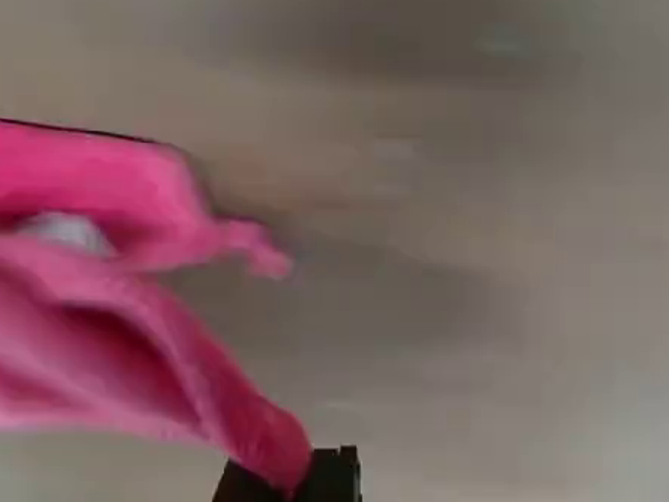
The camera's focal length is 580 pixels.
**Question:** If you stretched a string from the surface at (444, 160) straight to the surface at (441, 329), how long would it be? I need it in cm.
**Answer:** approximately 6.8 centimeters

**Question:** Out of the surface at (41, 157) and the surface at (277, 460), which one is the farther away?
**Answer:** the surface at (41, 157)

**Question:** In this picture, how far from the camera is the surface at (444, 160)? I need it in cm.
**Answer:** approximately 18.1 centimeters

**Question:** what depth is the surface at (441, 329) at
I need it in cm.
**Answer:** approximately 21.6 centimeters

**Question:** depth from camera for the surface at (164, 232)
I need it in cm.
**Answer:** approximately 19.5 centimeters

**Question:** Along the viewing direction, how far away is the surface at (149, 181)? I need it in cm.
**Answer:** approximately 18.6 centimeters

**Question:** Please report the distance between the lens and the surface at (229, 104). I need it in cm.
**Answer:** approximately 17.6 centimeters

